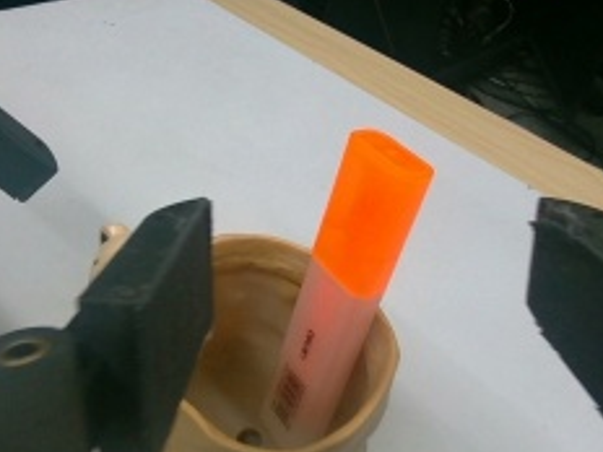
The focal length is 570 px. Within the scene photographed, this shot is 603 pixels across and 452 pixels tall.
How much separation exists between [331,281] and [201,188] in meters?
0.178

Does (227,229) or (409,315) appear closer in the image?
(409,315)

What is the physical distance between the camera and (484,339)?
0.850 feet

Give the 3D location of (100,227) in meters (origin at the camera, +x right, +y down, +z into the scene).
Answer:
(-0.101, 0.000, 0.288)

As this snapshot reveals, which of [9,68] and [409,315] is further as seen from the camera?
[9,68]

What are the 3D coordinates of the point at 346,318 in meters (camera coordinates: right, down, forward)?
(0.013, 0.025, 0.158)

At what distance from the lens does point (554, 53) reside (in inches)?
62.88

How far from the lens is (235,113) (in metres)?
0.379

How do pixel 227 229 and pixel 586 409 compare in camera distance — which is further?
pixel 227 229

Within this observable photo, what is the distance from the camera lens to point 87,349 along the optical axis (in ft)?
0.231

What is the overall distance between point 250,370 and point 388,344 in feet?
0.247

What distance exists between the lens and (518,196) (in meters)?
0.342

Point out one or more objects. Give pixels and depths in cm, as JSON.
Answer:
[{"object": "orange highlighter", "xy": [352, 271], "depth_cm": 15.0}]

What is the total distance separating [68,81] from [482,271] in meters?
0.296

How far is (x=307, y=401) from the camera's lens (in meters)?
0.178

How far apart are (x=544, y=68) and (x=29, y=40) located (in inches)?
62.53

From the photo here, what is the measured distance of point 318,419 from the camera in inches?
7.17

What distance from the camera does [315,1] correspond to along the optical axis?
4.998 ft
